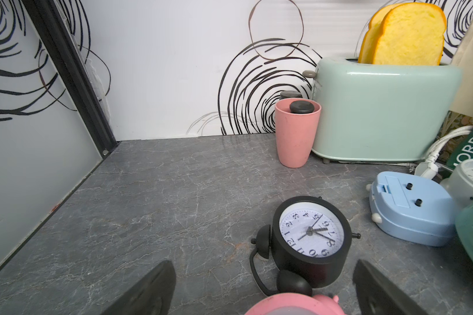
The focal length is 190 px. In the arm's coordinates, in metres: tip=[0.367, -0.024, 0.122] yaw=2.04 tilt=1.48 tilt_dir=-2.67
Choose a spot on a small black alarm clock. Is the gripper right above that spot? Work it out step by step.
Small black alarm clock: at (310, 236)
Where the gripper would land: below the picture
Gap right in the picture: about 0.051 m
Gap up in the picture: about 0.086 m
Picture right, in the arm's axes = (cos(yaw), sin(yaw)) = (cos(2.04), sin(2.04)) = (-0.452, 0.892)
Picture up, in the arm's axes = (-sin(yaw), cos(yaw)) = (-0.892, -0.452)
Move = gap right * picture right + gap up * picture up = 0.051 * (-0.452, 0.892) + 0.086 * (-0.892, -0.452) = (-0.100, 0.007) m
New position = tip + move = (0.367, -0.024) + (-0.100, 0.007) = (0.267, -0.017) m
Length of the move = sqrt((-0.100)^2 + 0.007^2) = 0.100 m
Lined up (within 0.02 m)? 0.100 >= 0.02, so no
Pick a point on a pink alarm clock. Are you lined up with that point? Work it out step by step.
Pink alarm clock: at (296, 312)
Where the gripper would land: below the picture
Gap right in the picture: about 0.026 m
Gap up in the picture: about 0.018 m
Picture right, in the arm's axes = (cos(yaw), sin(yaw)) = (cos(2.04), sin(2.04)) = (-0.452, 0.892)
Picture up, in the arm's axes = (-sin(yaw), cos(yaw)) = (-0.892, -0.452)
Move = gap right * picture right + gap up * picture up = 0.026 * (-0.452, 0.892) + 0.018 * (-0.892, -0.452) = (-0.028, 0.015) m
New position = tip + move = (0.367, -0.024) + (-0.028, 0.015) = (0.339, -0.009) m
Length of the move = sqrt((-0.028)^2 + 0.015^2) = 0.032 m
Lined up (within 0.02 m)? 0.032 >= 0.02, so no
